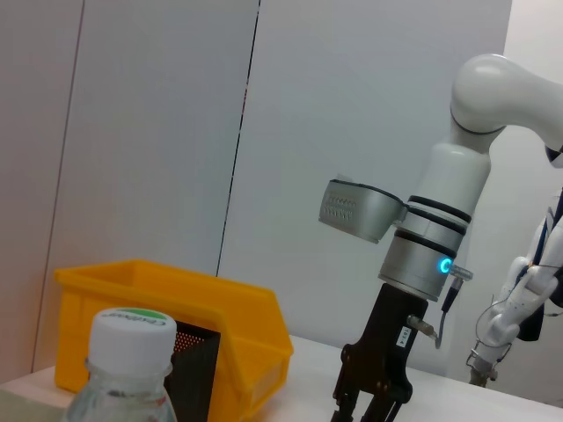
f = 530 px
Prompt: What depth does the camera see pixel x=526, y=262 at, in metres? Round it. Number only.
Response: 2.27

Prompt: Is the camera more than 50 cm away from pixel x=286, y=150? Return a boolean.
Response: True

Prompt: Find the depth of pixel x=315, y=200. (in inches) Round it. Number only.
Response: 36

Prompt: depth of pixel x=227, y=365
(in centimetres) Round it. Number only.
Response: 47

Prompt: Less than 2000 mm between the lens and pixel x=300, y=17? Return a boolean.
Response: True

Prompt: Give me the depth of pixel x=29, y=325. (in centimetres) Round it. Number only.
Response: 57

